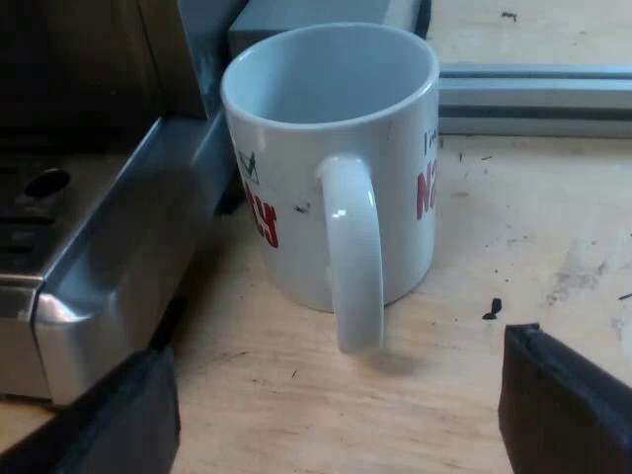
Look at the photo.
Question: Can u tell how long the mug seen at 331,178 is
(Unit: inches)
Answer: roughly 4.7 in

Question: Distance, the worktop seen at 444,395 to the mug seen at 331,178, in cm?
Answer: roughly 9.2 cm

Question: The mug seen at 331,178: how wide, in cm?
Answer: roughly 7.5 cm

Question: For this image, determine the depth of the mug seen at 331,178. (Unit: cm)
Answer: roughly 19.6 cm

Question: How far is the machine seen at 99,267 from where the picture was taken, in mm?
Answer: roughly 217 mm

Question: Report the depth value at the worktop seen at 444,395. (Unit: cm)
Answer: roughly 22.4 cm

